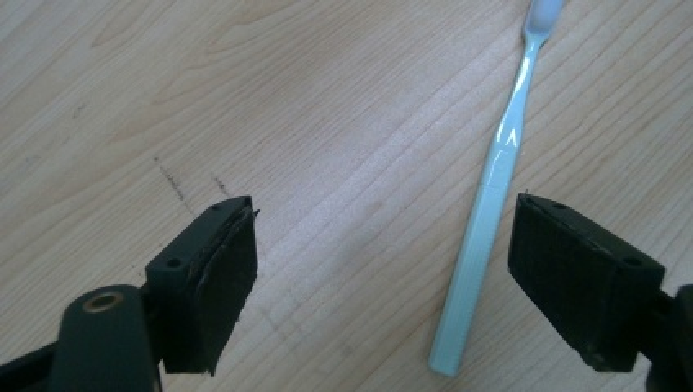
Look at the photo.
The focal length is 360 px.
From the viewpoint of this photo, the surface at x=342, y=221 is 6.8 inches away.
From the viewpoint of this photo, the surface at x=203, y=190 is 7.3 inches away.
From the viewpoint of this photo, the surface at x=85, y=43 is 8.1 inches away.
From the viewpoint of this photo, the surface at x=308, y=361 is 6.6 inches away.
